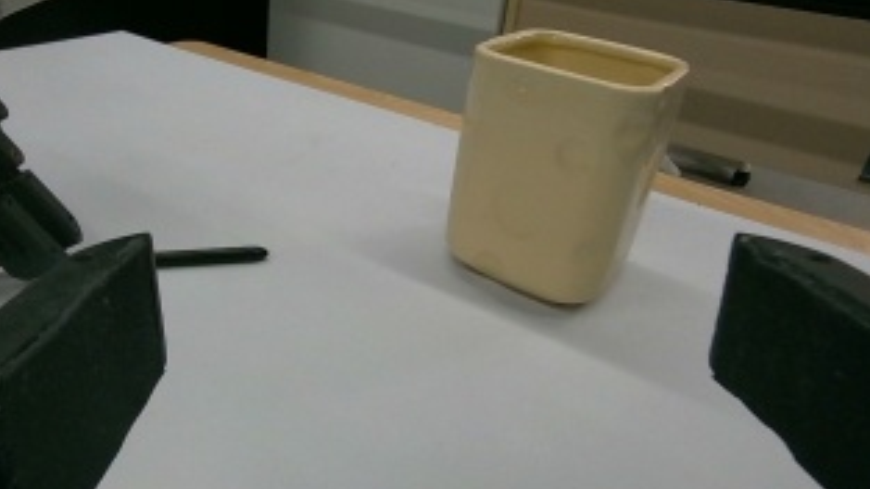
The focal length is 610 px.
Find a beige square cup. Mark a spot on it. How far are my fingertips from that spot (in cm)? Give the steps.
Where the fingertips would meet: at (430, 254), depth: about 11.2 cm
Beige square cup: at (573, 101), depth: about 23.7 cm
Ahead = object depth - fingertip depth = 23.7 - 11.2 = 12.5 cm
Right of the fingertips: about 6.6 cm
Down from the fingertips: about -5.3 cm
Straight-line distance = sqrt(ahead^2 + right^2 + down^2) = sqrt(12.5^2 + 6.6^2 + (-5.3)^2) = 15.1 cm
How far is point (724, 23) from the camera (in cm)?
122.3
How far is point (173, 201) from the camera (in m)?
0.345
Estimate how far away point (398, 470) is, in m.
0.197
